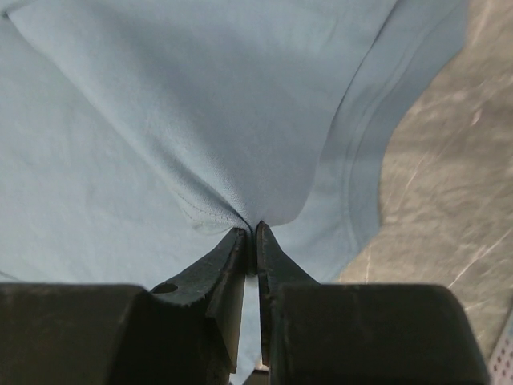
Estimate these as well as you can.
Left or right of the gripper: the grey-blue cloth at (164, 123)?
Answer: Left.
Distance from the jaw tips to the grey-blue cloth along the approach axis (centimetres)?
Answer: 8.2 cm.
